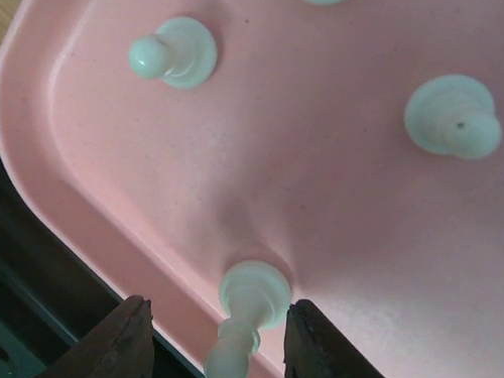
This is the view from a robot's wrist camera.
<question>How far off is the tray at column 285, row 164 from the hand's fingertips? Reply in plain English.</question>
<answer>The gap from the gripper tips to the tray at column 285, row 164 is around 1.6 inches.</answer>
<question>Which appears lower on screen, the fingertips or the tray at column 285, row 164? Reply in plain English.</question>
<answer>In the picture, the fingertips appear lower than the tray at column 285, row 164.</answer>
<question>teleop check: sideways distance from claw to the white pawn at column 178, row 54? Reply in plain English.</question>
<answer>Seen from the wrist camera, the white pawn at column 178, row 54 is offset from the fingertips by 0.4 inches left.</answer>
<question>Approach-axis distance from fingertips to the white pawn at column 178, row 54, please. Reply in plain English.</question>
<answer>The along-axis distance from the fingertips to the white pawn at column 178, row 54 works out to 0.6 inches.</answer>
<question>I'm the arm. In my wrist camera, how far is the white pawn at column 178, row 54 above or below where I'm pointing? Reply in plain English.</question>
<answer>The up/down offset of the white pawn at column 178, row 54 from the tool axis, in the gripper's frame, is 2.3 inches up.</answer>
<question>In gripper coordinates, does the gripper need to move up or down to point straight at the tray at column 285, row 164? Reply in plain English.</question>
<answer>In the gripper frame, the vertical direction toward the tray at column 285, row 164 is up.</answer>
